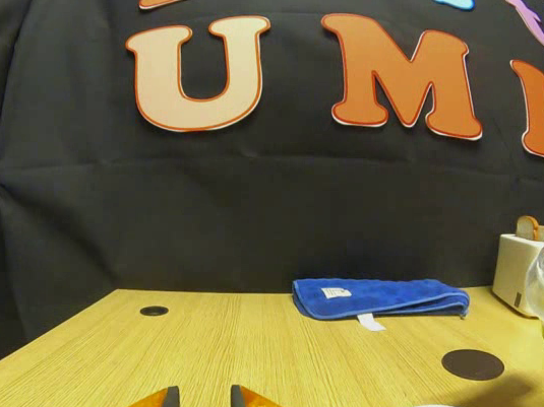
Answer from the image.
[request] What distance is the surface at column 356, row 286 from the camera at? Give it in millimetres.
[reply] The camera is 673mm from the surface at column 356, row 286.
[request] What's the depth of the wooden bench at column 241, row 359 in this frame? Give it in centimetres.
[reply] Close to 40cm.
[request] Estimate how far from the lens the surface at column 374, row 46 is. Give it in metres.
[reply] Roughly 0.65m.
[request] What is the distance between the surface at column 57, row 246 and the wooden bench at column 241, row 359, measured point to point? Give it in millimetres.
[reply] Best guess: 525mm.
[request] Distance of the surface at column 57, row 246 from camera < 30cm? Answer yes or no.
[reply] no
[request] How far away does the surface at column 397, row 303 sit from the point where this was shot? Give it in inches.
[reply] Somewhere near 23in.
